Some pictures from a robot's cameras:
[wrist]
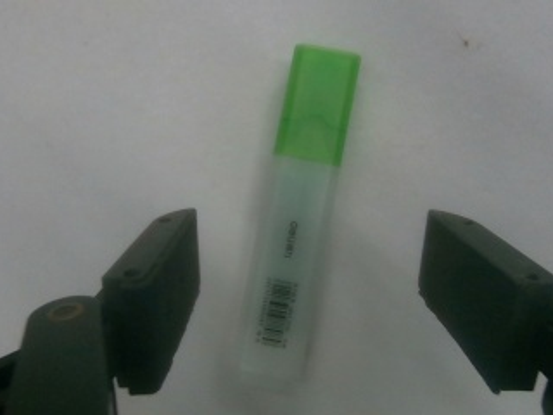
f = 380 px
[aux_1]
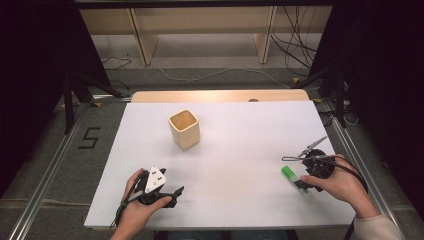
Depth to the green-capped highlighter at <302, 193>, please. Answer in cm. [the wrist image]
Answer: approximately 13.1cm
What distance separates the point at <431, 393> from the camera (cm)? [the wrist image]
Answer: approximately 14.7cm
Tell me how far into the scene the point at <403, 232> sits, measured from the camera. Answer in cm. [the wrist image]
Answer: approximately 14.7cm
